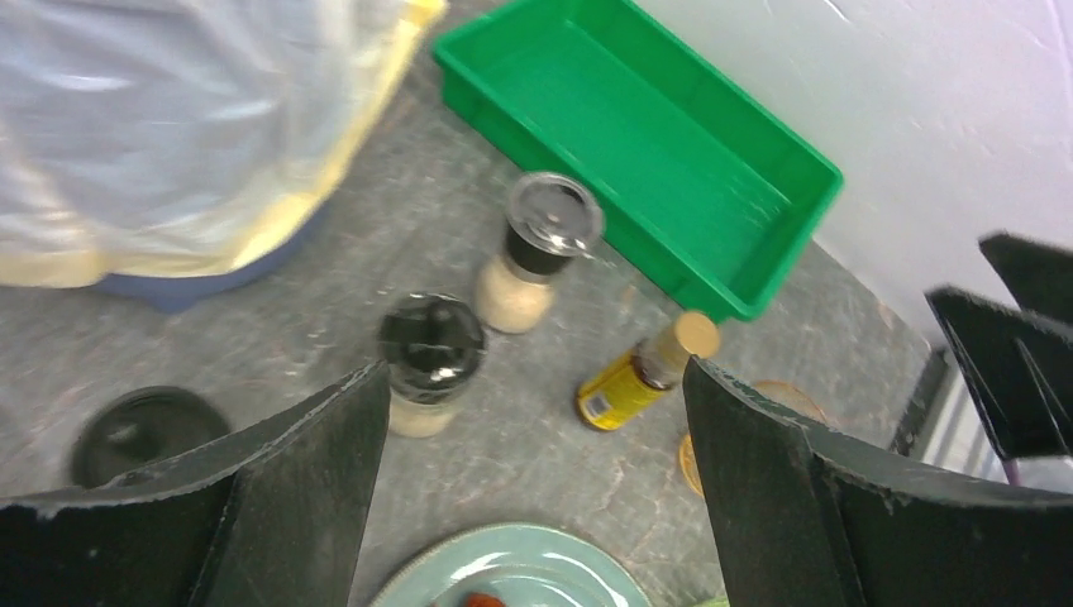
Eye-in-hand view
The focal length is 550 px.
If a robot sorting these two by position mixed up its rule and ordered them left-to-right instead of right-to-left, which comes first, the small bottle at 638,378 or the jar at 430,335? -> the jar
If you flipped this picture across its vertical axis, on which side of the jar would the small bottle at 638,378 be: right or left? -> left
